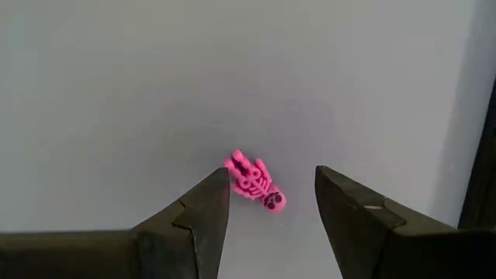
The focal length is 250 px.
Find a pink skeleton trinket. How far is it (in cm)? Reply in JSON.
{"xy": [256, 182], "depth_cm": 11.8}
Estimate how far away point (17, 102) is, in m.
0.10
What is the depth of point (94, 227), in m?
0.12
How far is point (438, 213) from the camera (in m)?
0.16
